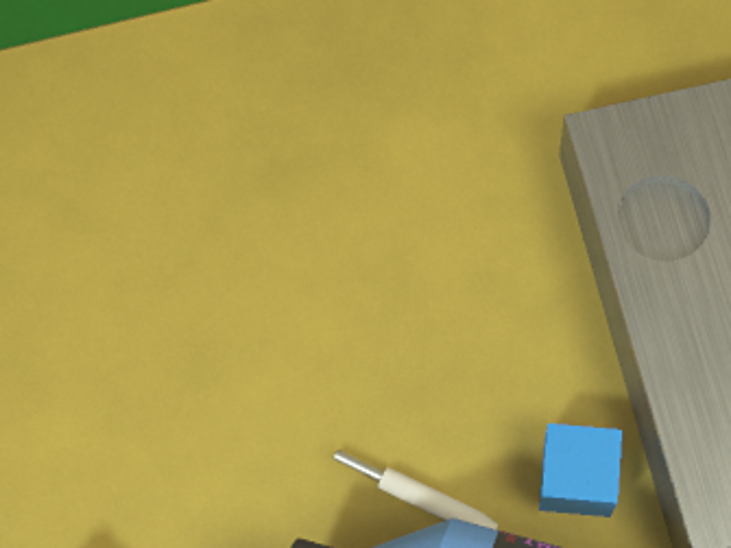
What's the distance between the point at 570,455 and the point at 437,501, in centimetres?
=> About 4.7 centimeters.
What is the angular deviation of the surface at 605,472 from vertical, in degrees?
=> About 90°.
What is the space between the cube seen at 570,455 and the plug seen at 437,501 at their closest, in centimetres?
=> About 1.4 centimeters.
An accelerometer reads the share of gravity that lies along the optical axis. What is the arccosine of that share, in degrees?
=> About 22°.
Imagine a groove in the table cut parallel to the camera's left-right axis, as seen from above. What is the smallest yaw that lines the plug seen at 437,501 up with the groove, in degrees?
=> About 28°.
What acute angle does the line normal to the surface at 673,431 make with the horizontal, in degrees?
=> About 90°.
